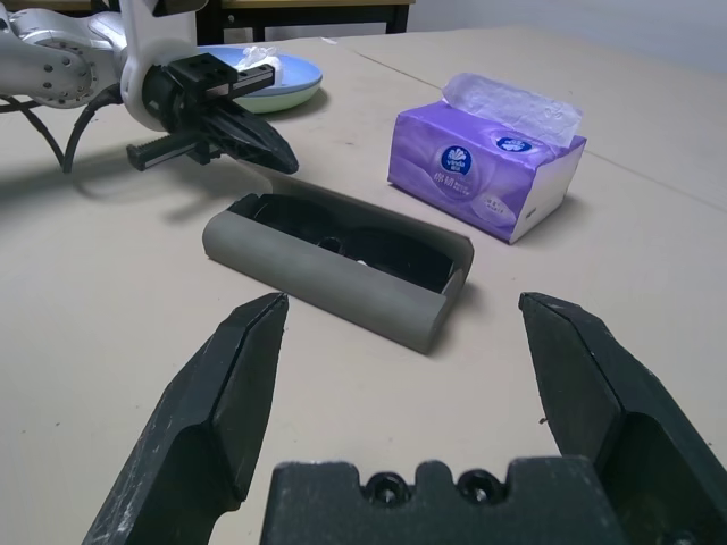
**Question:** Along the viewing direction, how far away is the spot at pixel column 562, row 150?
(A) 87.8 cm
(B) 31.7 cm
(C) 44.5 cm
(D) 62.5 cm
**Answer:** (B) 31.7 cm

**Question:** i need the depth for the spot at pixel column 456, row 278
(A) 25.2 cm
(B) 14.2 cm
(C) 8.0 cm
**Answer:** (A) 25.2 cm

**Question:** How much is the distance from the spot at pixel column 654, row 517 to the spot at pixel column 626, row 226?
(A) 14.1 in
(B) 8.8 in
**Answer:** (A) 14.1 in

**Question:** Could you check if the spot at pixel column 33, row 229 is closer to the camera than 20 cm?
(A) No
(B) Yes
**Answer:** (A) No

